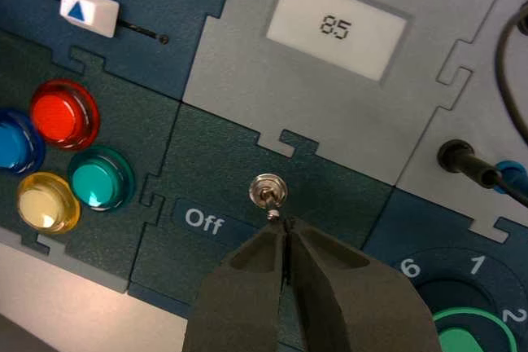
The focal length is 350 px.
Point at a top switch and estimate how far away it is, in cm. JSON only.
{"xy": [268, 191], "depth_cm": 15.5}
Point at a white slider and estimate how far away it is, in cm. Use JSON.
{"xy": [89, 11], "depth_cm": 13.0}
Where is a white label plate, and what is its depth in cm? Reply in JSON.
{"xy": [336, 28], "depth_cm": 13.5}
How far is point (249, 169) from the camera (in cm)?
15.5
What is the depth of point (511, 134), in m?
0.136
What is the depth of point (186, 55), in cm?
14.5
